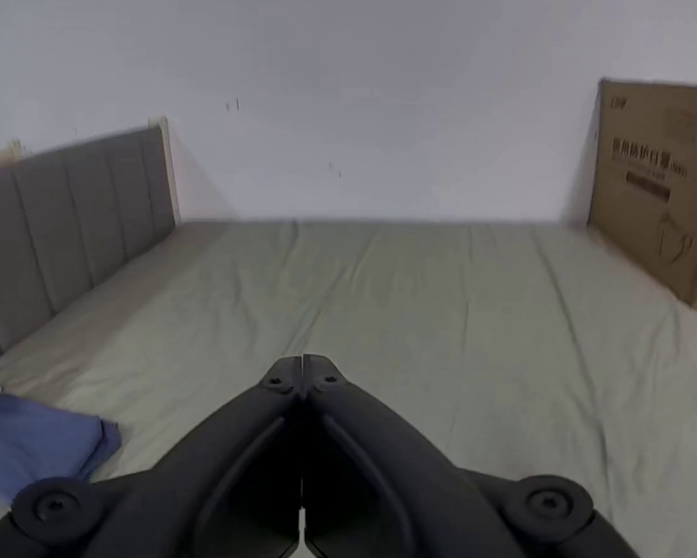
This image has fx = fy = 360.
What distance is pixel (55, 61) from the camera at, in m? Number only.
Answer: 0.913
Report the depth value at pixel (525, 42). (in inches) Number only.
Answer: 34.3
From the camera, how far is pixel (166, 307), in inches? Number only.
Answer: 27.1
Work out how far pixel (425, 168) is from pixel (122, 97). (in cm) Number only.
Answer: 109.7
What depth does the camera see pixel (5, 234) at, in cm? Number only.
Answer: 47.0
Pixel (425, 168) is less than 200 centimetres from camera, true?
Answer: yep
